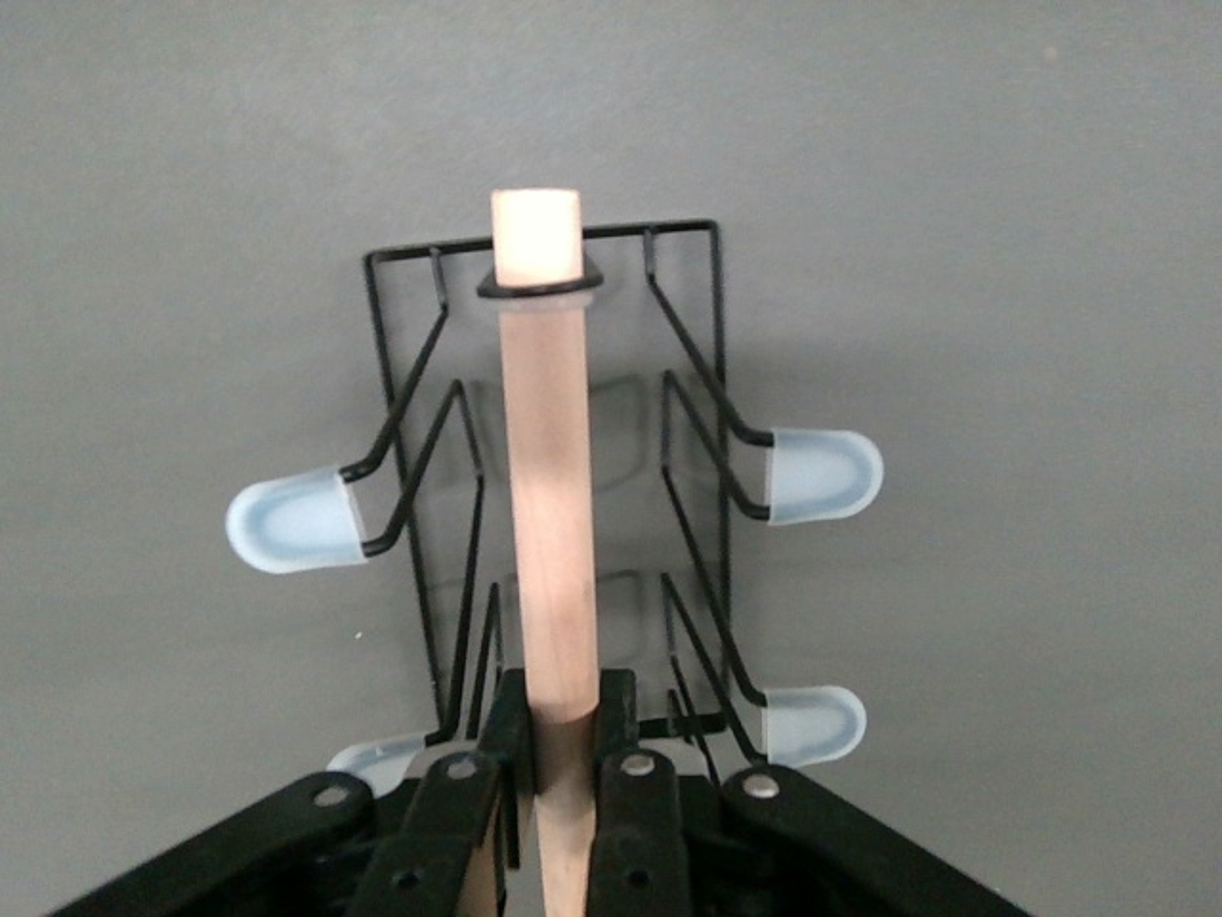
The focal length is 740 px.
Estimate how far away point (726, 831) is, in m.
0.11
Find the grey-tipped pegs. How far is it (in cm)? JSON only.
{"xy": [823, 476], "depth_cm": 15.6}
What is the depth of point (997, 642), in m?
0.35
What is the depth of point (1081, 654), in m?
0.35
